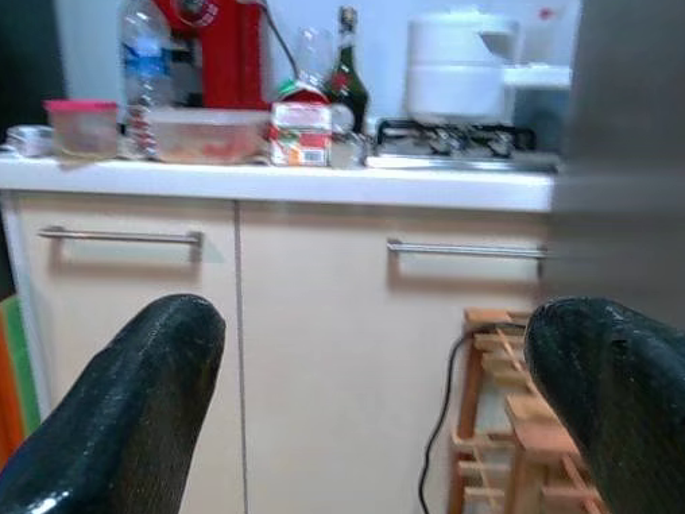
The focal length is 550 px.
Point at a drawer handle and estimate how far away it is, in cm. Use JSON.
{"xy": [395, 247], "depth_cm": 66.0}
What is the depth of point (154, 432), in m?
0.070
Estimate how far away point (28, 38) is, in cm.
98.7
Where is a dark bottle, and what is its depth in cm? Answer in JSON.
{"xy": [345, 88], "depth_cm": 82.6}
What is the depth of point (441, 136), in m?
0.809
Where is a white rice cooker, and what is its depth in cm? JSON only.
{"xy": [464, 74], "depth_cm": 78.9}
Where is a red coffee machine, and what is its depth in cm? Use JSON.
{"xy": [213, 8], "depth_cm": 82.9}
